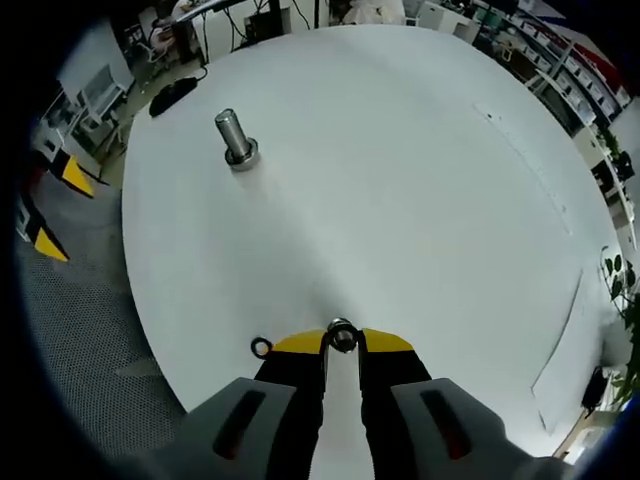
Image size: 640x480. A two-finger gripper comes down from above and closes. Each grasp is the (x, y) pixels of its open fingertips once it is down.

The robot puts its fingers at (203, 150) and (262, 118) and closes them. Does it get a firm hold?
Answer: Yes

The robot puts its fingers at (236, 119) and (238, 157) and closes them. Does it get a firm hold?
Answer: Yes

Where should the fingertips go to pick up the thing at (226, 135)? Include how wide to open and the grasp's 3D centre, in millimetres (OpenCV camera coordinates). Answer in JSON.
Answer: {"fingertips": [[212, 150], [258, 128]], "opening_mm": 49, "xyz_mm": [-93, -92, 164]}

